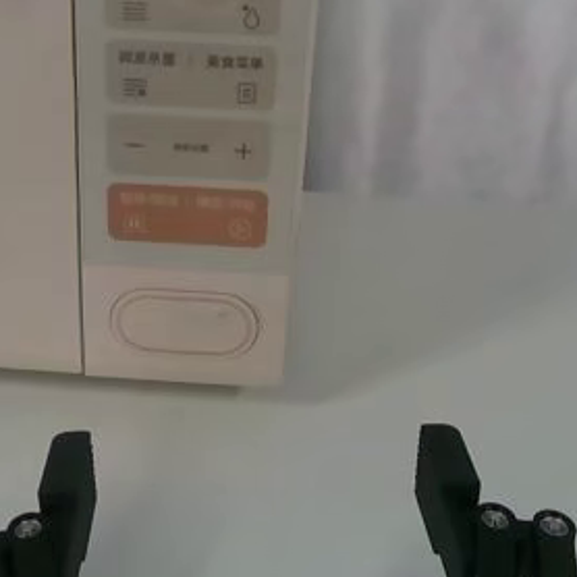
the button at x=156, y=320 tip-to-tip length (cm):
6
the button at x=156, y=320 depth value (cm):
32
